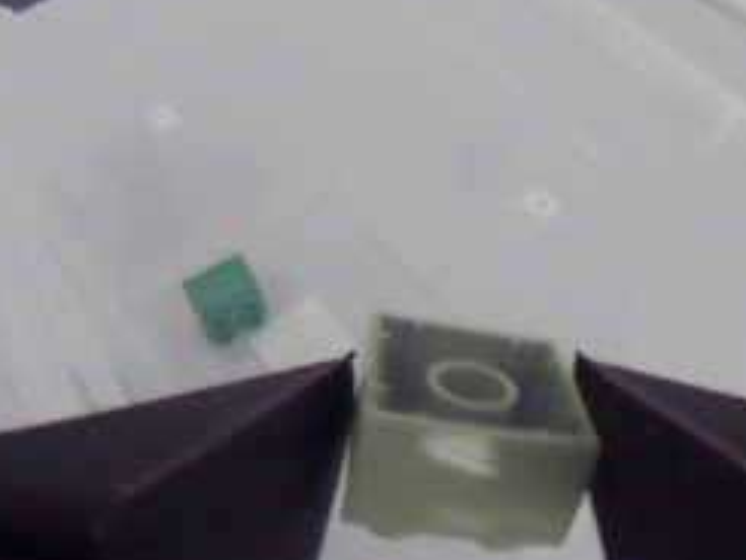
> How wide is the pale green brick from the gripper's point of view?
36 millimetres
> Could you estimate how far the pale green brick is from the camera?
98 millimetres
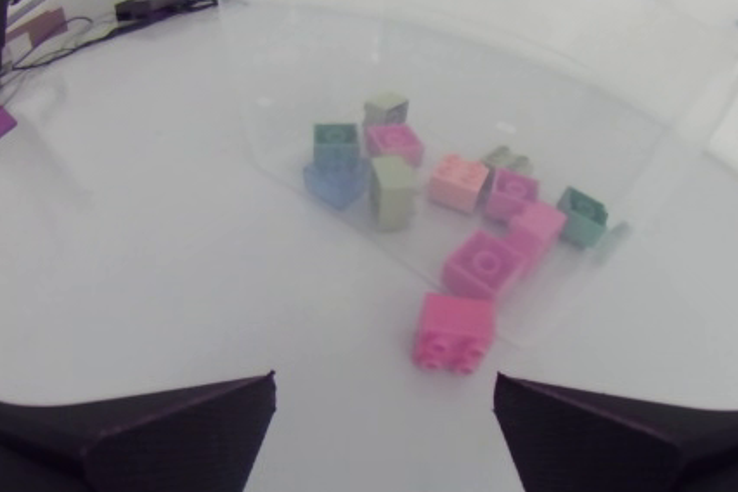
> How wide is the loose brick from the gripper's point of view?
33 millimetres
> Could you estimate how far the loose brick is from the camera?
161 millimetres
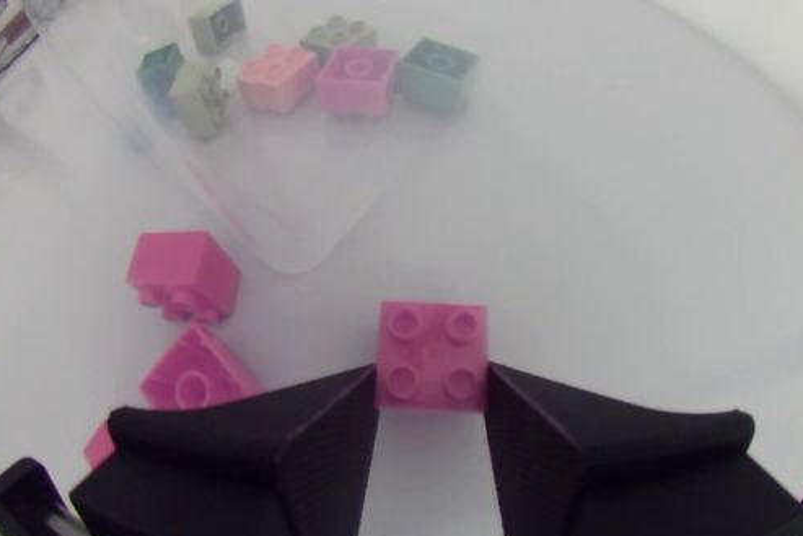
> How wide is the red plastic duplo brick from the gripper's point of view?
30 millimetres
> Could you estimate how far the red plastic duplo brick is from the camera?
101 millimetres
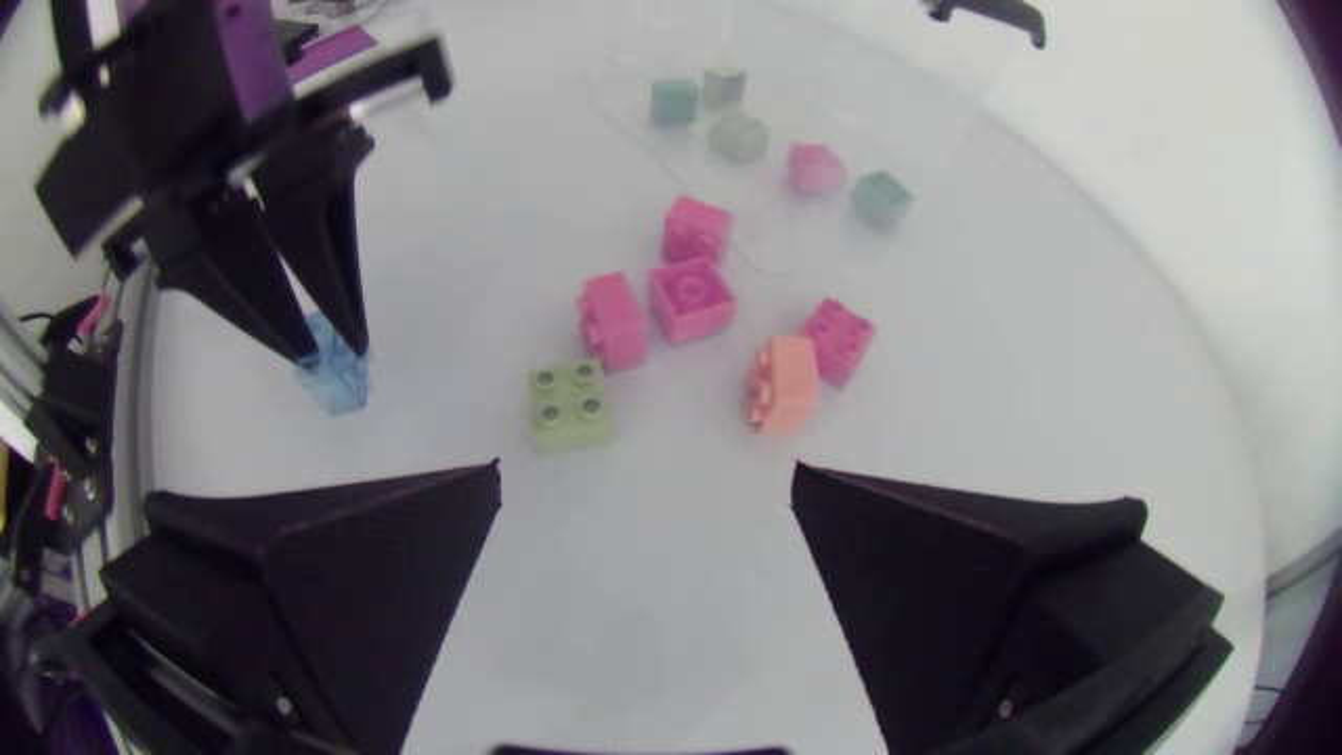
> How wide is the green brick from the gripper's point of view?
29 millimetres
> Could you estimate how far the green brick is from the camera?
186 millimetres
